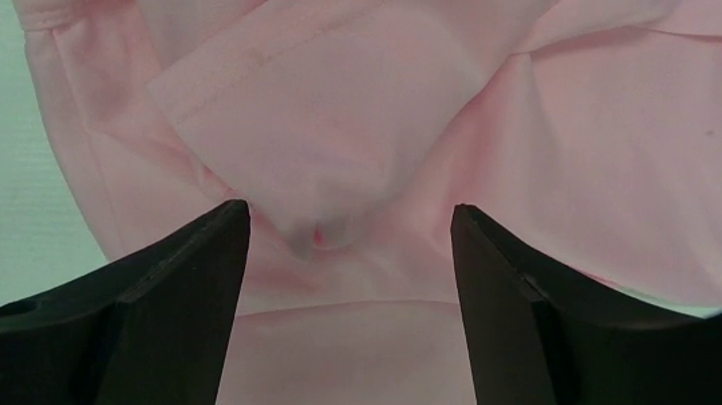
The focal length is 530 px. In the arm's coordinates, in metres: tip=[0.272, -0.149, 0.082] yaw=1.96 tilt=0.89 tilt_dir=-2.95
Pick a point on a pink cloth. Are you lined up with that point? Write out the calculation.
Pink cloth: pixel (364, 28)
Spot straight below the gripper: (329, 202)
Gap right in the picture ~ 0.014 m
Gap up in the picture ~ 0.062 m
Picture right, in the arm's axes = (cos(yaw), sin(yaw)) = (cos(1.96), sin(1.96)) = (-0.379, 0.925)
Picture up, in the arm's axes = (-sin(yaw), cos(yaw)) = (-0.925, -0.379)
Move = gap right * picture right + gap up * picture up = 0.014 * (-0.379, 0.925) + 0.062 * (-0.925, -0.379) = (-0.063, -0.011) m
New position = tip + move = (0.272, -0.149) + (-0.063, -0.011) = (0.209, -0.160) m
Distance to move = sqrt((-0.063)**2 + (-0.011)**2) = 0.064 m
Lined up (within 0.02 m)? 0.064 >= 0.02, so no
